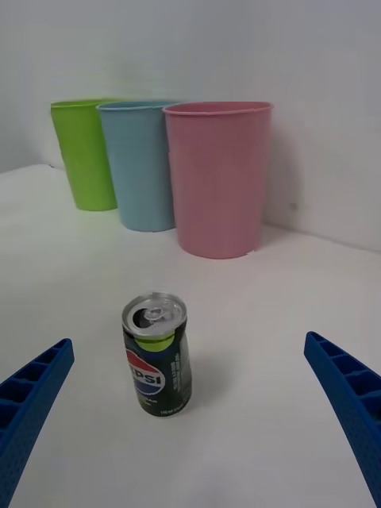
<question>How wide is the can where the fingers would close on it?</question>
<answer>Around 5.1 cm, I'd say.</answer>
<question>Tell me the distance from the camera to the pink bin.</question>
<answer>Somewhere near 44.1 cm.</answer>
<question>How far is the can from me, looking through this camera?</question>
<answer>The camera is 23.5 cm from the can.</answer>
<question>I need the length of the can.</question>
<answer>Probably 11.5 cm.</answer>
